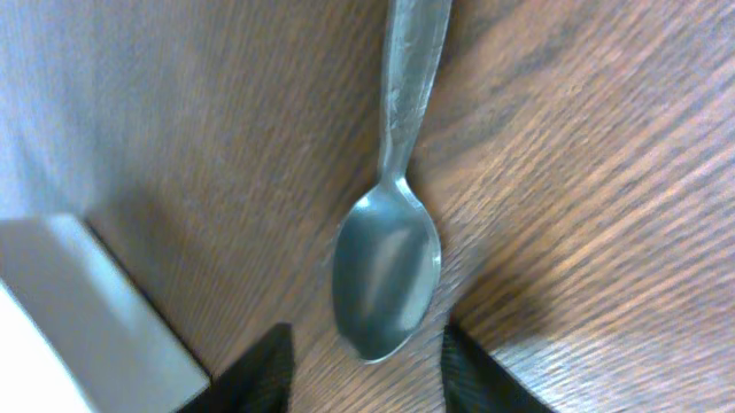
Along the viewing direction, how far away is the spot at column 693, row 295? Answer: About 6.4 cm.
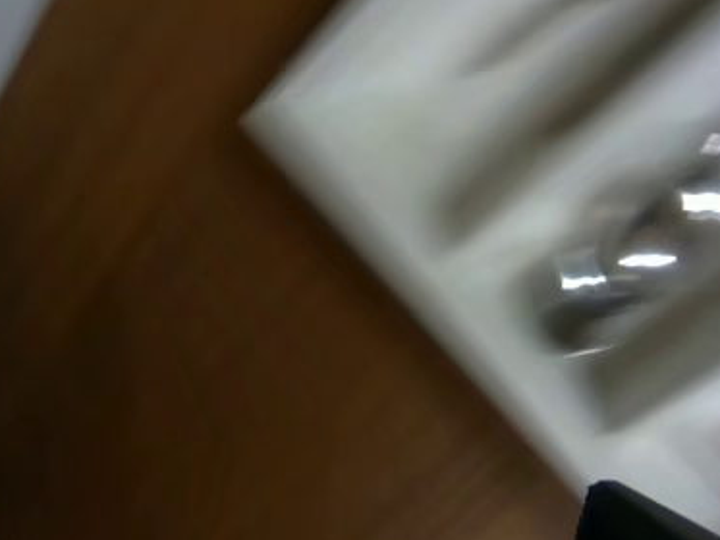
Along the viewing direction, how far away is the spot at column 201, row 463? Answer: About 40.2 cm.
